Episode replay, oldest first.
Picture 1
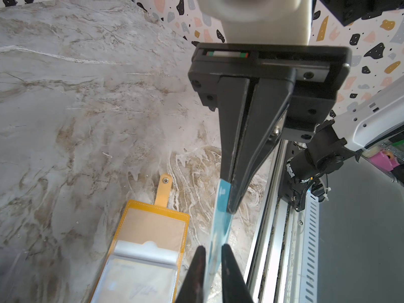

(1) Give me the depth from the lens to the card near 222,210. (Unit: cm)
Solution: It's about 10.2 cm away.
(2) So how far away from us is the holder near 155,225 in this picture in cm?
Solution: 27.4 cm.
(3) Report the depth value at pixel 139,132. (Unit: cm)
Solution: Roughly 36.3 cm.
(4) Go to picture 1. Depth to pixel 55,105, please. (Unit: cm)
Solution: The depth is 33.6 cm.
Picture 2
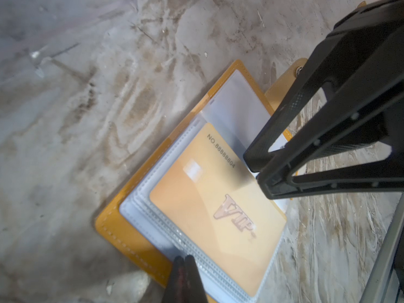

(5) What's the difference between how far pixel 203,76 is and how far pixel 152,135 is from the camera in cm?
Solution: Estimated 3.6 cm.
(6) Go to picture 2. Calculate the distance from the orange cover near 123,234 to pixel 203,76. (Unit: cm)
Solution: 11.3 cm
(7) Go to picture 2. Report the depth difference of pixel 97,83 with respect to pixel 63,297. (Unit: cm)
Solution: My estimate is 2.8 cm.
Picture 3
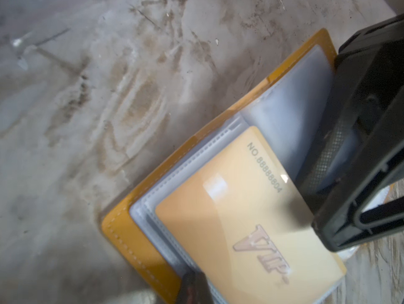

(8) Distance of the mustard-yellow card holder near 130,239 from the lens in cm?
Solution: Around 8.3 cm.
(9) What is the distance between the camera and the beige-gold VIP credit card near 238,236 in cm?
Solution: It's roughly 8.9 cm from the lens.
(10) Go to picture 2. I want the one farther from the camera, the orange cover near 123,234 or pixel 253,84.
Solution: That would be pixel 253,84.
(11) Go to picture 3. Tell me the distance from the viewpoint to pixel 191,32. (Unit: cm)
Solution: That's 13.7 cm.
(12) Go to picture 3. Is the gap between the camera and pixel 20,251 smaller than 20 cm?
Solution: Yes.
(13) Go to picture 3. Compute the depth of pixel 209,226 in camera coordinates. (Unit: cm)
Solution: It's 8.7 cm away.
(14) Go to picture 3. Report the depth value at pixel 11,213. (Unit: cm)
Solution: The camera is 6.9 cm from pixel 11,213.
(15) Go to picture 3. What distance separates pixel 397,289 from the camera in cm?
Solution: I'd estimate 21.9 cm.
